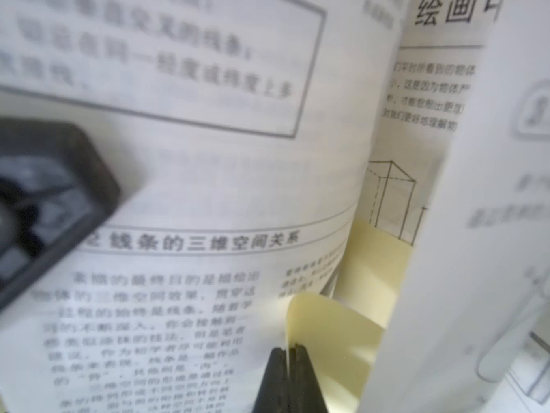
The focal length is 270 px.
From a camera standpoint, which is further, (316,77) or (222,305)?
(222,305)

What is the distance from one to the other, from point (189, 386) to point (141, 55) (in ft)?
0.34

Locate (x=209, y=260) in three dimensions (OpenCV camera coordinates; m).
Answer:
(-0.019, 0.015, 0.080)

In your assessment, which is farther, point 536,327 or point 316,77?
point 536,327

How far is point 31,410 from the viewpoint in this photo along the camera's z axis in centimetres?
9.0

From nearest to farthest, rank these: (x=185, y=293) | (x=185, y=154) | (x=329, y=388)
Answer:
(x=185, y=154) → (x=185, y=293) → (x=329, y=388)

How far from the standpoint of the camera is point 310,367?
0.08 m

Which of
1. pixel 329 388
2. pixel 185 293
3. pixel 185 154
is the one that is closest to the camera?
pixel 185 154

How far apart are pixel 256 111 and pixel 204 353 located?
0.262ft

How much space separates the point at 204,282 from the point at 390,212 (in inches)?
3.62

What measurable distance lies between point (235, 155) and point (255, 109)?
1.1 centimetres

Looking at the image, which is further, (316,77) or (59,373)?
(59,373)

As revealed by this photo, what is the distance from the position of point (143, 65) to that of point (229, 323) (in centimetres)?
7.7

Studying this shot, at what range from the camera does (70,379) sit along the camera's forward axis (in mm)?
88

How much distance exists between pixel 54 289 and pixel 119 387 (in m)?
0.04

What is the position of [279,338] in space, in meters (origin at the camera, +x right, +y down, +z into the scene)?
(0.002, 0.050, 0.111)

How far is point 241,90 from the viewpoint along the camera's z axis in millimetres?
59

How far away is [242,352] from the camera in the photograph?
10.5 centimetres

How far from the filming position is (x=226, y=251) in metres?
0.08

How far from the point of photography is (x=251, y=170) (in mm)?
69

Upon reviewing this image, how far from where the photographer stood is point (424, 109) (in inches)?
4.28

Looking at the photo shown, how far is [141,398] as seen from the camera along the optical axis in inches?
3.95

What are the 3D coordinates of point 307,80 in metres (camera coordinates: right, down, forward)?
(0.008, -0.027, 0.063)
